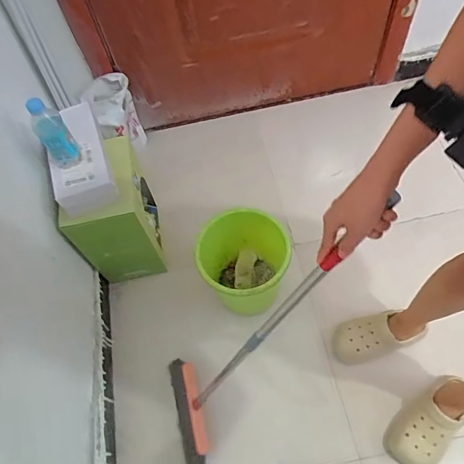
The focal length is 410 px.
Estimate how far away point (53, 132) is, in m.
0.844
